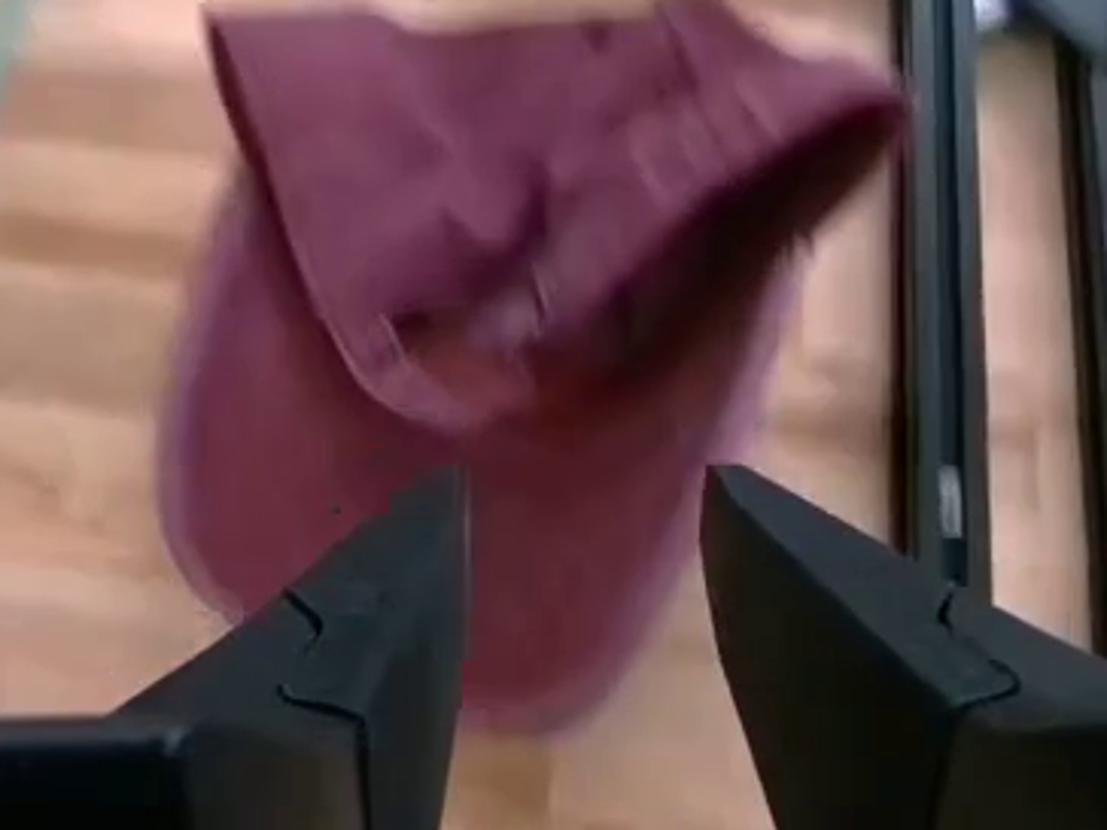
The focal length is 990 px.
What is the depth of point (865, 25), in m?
0.34
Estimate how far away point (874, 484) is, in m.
0.29
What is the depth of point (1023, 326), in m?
0.30
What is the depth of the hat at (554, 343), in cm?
27.3
